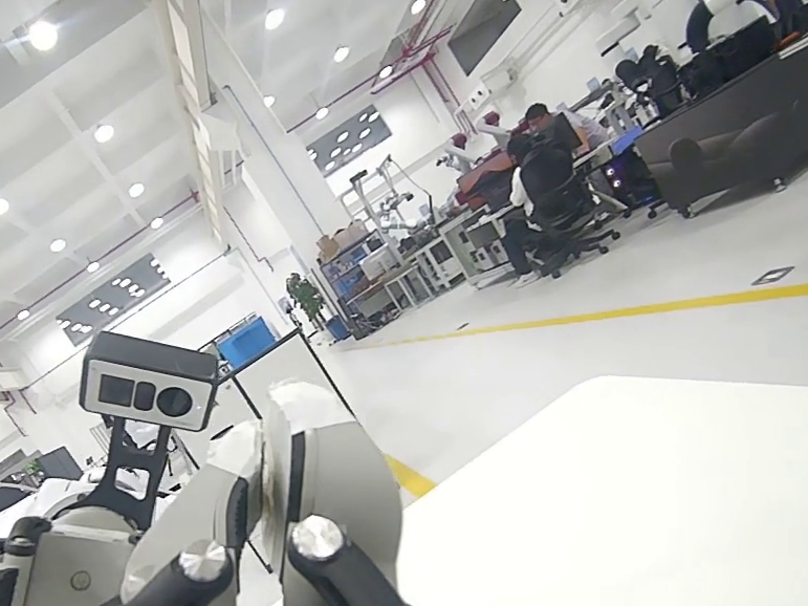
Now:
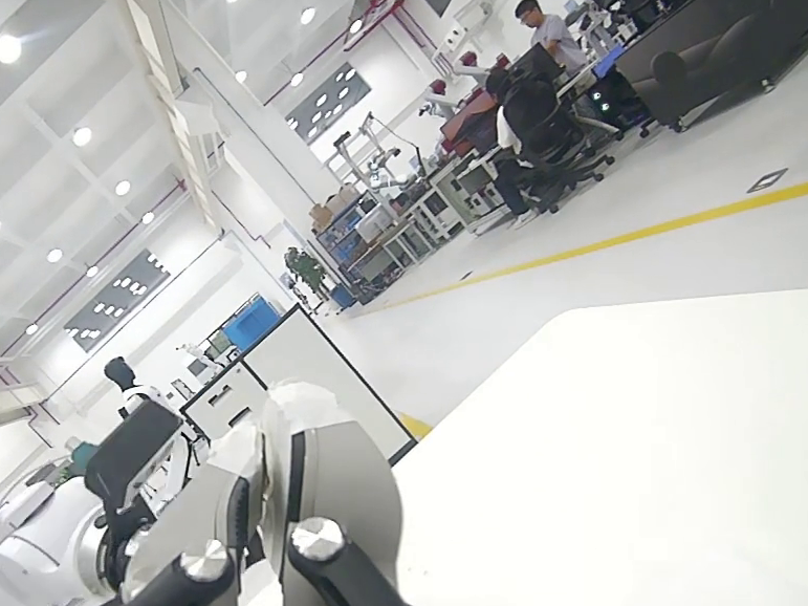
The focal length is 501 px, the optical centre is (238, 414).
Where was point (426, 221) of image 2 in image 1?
[428, 268]
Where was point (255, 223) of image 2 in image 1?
[261, 245]
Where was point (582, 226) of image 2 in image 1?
[582, 295]
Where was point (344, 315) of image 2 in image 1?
[336, 346]
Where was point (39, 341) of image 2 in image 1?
[28, 327]
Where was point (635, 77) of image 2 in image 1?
[652, 158]
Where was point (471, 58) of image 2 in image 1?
[493, 118]
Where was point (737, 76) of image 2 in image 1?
[750, 171]
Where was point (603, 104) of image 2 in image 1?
[615, 180]
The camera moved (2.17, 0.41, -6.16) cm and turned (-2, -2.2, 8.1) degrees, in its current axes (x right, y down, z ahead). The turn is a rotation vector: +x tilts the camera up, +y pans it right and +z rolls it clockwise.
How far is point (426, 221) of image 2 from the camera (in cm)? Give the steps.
In image 1: (428, 268)
Lens distortion: small
Corrected for the turn = (428, 268) rotated by (2, 2.2, -8.1) degrees = (428, 219)
Disparity in x = 428 - 426 = 2 px, too small to triangulate
Estimated depth ~ 611.6 cm
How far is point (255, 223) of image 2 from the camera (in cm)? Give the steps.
In image 1: (261, 245)
Lens distortion: small
Corrected for the turn = (261, 245) rotated by (2, 2.2, -8.1) degrees = (255, 222)
Disparity in y = 222 - 223 = -1 px, too small to triangulate
Estimated depth ~ 615.5 cm
